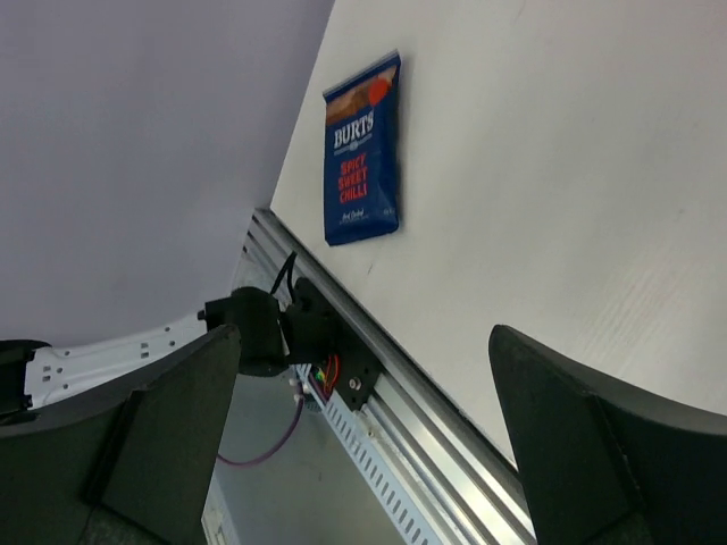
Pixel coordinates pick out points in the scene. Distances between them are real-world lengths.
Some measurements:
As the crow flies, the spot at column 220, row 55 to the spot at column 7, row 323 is 48.7 centimeters.
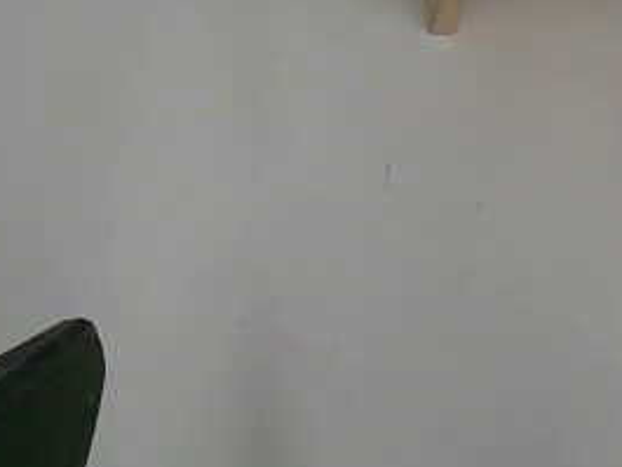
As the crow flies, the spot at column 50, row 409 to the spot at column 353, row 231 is 30.6 centimeters.
